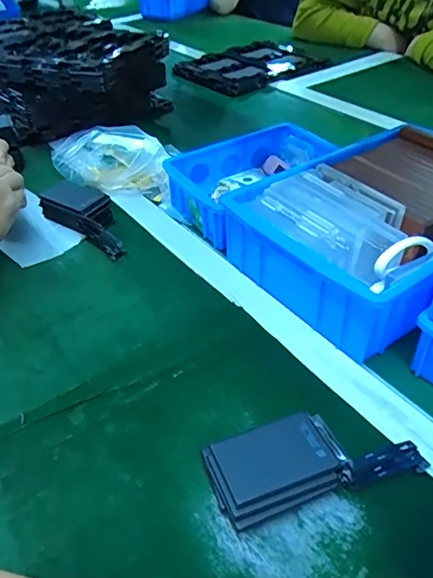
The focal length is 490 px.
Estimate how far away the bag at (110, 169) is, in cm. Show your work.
Endpoints: (50, 154), (168, 177)
Actual size ≈ 16.4 cm
Size in pixels = √((168 - 50)² + (177 - 154)²) = 120 px
Distance = focal length × actual size / size in pixels = 490 × 16.4 / 120 = 67.0 cm
